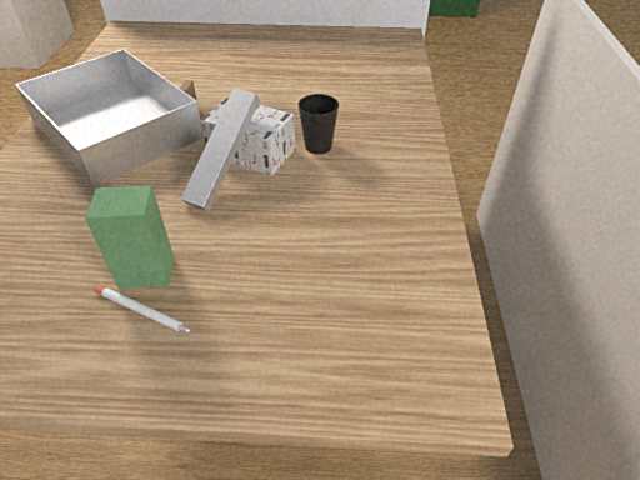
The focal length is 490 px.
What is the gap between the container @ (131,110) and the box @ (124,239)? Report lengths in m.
0.178 metres.
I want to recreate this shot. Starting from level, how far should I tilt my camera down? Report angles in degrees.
46°.
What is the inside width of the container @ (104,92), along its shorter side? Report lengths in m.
0.204 metres.
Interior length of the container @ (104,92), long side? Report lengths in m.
0.260 metres.
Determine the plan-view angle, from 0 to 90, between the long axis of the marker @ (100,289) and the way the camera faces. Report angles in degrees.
64°.
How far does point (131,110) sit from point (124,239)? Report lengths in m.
0.457 metres.
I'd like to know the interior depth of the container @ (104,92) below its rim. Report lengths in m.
0.072 metres.
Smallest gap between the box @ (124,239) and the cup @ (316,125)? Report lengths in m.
0.295 metres.
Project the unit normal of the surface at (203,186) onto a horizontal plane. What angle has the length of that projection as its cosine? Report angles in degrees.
59°.
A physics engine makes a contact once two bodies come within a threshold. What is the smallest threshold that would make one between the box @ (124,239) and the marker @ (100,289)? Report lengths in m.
0.008 metres.
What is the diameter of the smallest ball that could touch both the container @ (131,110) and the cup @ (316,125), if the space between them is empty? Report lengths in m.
0.174 metres.
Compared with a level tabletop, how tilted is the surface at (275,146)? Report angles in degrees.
89°.
